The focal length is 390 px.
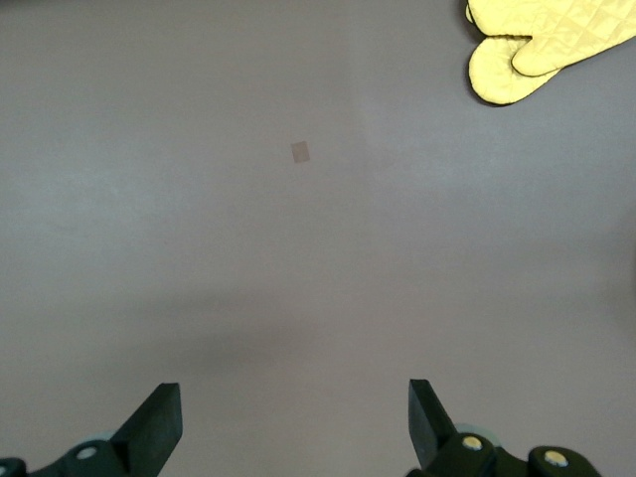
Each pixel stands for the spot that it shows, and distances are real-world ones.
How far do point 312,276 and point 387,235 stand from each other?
130 millimetres

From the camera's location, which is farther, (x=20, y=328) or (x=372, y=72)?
(x=20, y=328)

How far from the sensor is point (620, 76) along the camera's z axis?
21.96 inches

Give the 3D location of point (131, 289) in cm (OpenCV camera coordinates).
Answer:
(-30.1, 7.4, 60.9)

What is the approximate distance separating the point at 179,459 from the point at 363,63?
27.23 inches

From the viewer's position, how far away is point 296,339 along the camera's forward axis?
1.977 ft

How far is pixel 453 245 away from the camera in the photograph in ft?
1.92

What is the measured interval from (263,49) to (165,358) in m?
0.51

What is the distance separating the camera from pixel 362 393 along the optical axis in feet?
1.99

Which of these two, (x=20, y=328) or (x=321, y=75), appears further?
(x=20, y=328)

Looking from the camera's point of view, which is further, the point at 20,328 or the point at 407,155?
the point at 20,328

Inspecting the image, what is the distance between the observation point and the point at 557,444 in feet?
1.96

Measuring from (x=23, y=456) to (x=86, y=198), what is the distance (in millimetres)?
443

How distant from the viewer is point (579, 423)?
1.953ft

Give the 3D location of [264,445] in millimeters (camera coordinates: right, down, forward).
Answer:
(-91, 327, 618)

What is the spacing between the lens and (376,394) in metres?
0.60

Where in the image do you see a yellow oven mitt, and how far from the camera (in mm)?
(547,45), 532 mm

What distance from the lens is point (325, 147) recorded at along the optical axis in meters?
0.58
